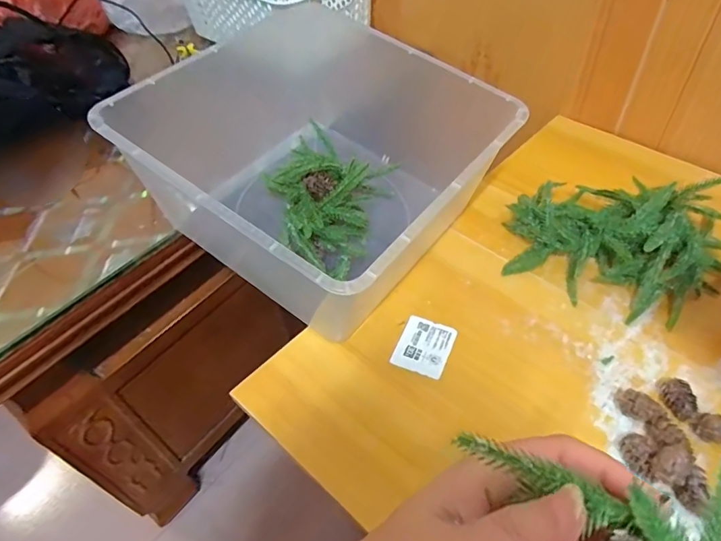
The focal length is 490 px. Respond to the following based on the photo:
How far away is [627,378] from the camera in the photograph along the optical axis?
424mm

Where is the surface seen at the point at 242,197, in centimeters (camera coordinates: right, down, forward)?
(-13.9, -8.7, 58.6)

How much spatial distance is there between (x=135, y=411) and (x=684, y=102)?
822 mm

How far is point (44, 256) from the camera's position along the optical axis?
1.758 ft

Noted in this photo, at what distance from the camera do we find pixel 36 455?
112.0 cm

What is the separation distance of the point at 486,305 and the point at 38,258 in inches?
18.67

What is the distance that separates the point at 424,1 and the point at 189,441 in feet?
2.626

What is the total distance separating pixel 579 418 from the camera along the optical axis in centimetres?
40.5

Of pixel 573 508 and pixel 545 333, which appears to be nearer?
pixel 573 508

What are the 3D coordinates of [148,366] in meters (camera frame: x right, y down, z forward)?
(-0.277, 0.126, 0.652)

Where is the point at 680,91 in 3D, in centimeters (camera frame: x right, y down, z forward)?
(40.3, -22.5, 59.5)

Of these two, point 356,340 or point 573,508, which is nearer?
point 573,508

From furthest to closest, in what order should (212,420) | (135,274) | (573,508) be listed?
(212,420)
(135,274)
(573,508)

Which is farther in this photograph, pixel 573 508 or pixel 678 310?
pixel 678 310

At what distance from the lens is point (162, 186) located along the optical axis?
0.509m

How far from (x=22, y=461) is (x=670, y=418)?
1279mm

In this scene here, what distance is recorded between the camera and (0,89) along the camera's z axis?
68.9 cm

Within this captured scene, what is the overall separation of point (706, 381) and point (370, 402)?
294 mm

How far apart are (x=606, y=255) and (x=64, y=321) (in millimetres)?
560

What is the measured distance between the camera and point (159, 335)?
25.31 inches

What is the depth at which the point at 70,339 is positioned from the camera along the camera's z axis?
1.687ft

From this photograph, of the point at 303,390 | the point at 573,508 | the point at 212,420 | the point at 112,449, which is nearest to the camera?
the point at 573,508

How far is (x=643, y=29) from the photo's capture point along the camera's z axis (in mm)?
580
